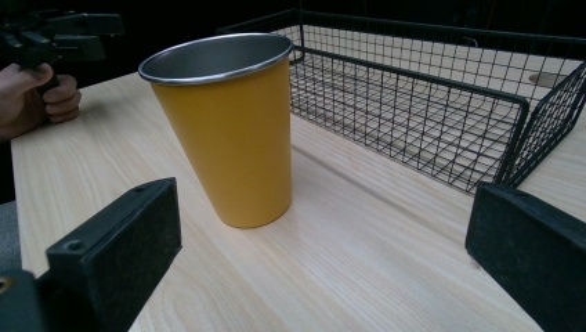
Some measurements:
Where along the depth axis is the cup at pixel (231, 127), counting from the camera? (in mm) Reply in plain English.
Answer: From the viewpoint of this photo, the cup at pixel (231, 127) is 154mm away.
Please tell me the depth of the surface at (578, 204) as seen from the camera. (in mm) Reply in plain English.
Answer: Relative to the camera, the surface at (578, 204) sits at a depth of 197mm.
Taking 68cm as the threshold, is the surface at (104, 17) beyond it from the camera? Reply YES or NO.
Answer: NO
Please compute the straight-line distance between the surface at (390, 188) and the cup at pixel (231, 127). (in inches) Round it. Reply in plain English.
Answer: The actual distance between the surface at (390, 188) and the cup at pixel (231, 127) is close to 5in.
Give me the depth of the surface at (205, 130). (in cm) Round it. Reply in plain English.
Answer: In camera coordinates, the surface at (205, 130) has a depth of 15cm.
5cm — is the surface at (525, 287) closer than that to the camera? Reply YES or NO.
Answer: NO
